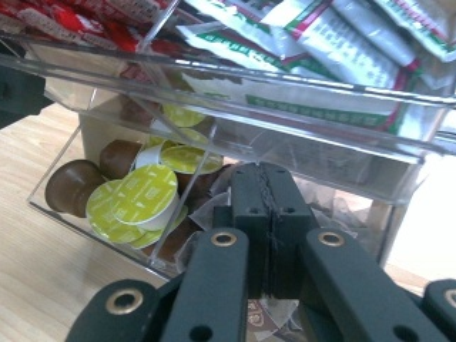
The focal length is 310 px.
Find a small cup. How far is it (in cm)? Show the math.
Location: (76, 180)
Edges: (59, 211), (87, 161)
Span in pixels = sqrt((87 - 59)^2 + (211 - 161)^2) = 57 px
Real span ≈ 4.7 cm
Depth = focal length * real span / span in pixels = 310 * 4.7 / 57 = 25.6 cm
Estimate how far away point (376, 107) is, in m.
0.11
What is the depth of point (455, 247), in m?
0.29
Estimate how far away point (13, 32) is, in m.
0.17
